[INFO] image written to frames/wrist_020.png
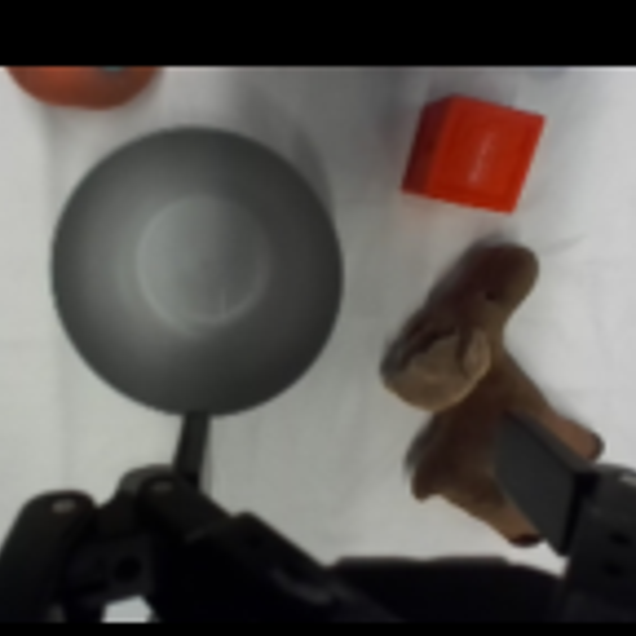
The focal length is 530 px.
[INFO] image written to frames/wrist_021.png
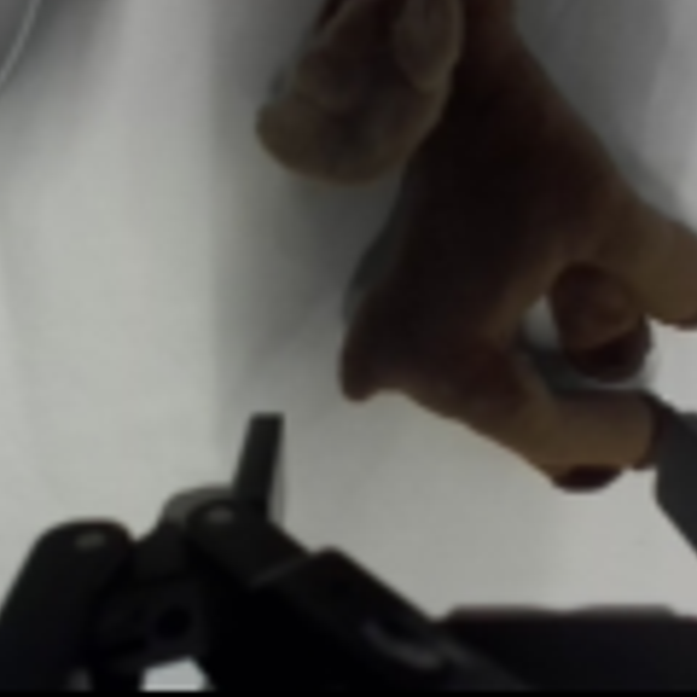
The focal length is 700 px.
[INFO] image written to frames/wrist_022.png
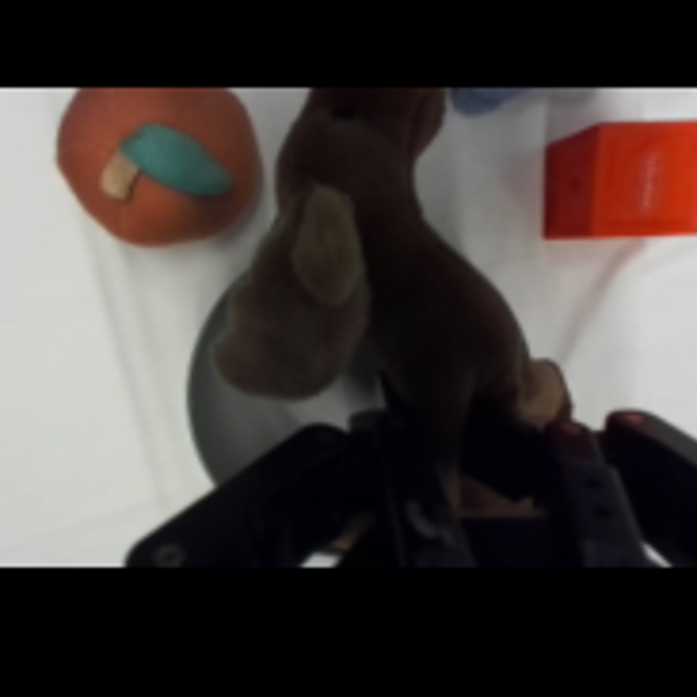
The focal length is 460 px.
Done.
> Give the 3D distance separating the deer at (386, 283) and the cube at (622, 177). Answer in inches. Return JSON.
{"answer_in": 6.9}
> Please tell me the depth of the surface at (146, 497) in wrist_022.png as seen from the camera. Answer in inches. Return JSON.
{"answer_in": 12.0}
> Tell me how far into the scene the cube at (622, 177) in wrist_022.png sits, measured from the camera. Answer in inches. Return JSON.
{"answer_in": 8.9}
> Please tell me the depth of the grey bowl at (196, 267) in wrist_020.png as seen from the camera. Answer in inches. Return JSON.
{"answer_in": 14.4}
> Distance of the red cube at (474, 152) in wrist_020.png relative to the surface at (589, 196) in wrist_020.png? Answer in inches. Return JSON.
{"answer_in": 4.6}
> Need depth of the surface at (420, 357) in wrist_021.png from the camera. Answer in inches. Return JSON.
{"answer_in": 8.6}
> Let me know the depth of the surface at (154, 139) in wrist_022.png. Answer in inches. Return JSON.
{"answer_in": 7.7}
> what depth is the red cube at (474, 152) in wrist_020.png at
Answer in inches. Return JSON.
{"answer_in": 12.8}
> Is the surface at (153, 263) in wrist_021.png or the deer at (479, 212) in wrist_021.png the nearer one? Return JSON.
{"answer": "deer at (479, 212) in wrist_021.png"}
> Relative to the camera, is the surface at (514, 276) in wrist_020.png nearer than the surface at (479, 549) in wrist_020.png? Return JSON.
{"answer": true}
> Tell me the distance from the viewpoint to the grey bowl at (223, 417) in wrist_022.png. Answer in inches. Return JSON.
{"answer_in": 10.0}
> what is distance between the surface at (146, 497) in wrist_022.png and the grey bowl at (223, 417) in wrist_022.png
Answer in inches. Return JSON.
{"answer_in": 4.0}
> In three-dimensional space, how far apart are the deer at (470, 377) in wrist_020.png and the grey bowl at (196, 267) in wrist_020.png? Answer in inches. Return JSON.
{"answer_in": 7.6}
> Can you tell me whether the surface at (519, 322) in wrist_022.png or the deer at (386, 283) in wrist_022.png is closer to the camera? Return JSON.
{"answer": "deer at (386, 283) in wrist_022.png"}
